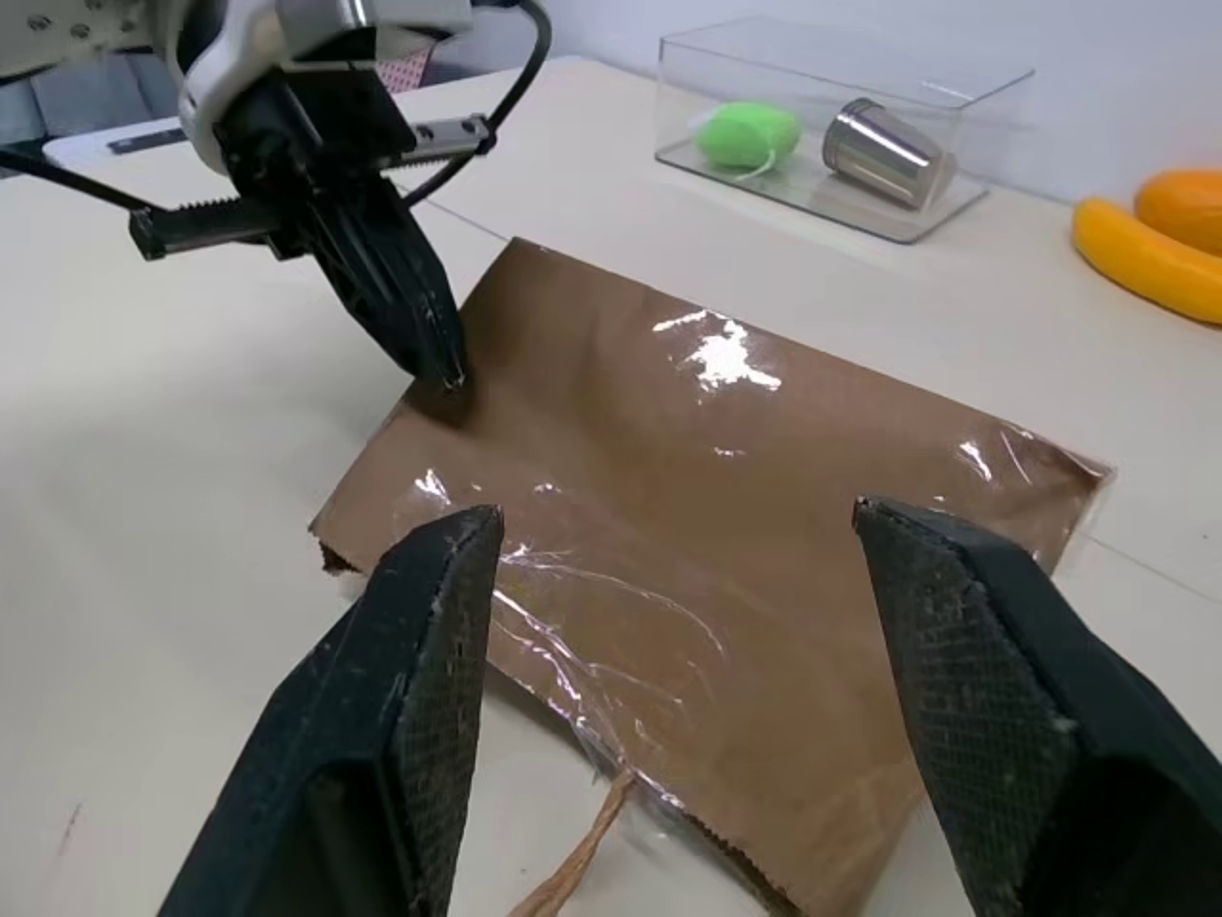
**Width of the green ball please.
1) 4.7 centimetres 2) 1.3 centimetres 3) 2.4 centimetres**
1

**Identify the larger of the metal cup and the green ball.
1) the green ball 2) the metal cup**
2

